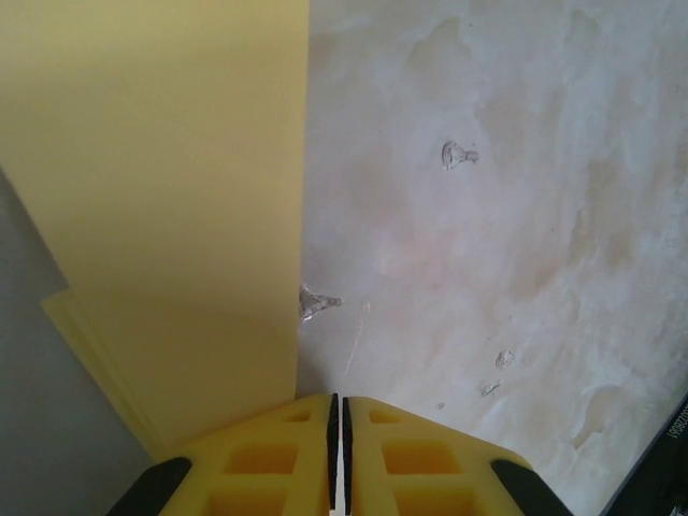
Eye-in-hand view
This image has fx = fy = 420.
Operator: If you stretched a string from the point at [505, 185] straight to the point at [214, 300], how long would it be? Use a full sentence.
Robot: The point at [214, 300] lies at a distance from the point at [505, 185] of about 9cm.
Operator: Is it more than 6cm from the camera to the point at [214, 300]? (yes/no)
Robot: yes
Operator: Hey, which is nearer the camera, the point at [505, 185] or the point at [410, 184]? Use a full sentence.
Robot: Between the point at [410, 184] and the point at [505, 185], the nearer to the camera turns out to be the point at [410, 184].
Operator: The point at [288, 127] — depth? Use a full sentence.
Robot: Seen from the camera, the point at [288, 127] lies at a depth of 8cm.
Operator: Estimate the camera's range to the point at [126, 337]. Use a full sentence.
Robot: The distance between the lens and the point at [126, 337] is 7cm.
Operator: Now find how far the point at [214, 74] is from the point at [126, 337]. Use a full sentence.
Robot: Between the point at [126, 337] and the point at [214, 74], the distance is 4cm.
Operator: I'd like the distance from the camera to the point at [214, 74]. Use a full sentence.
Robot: The range from the camera to the point at [214, 74] is 7cm.
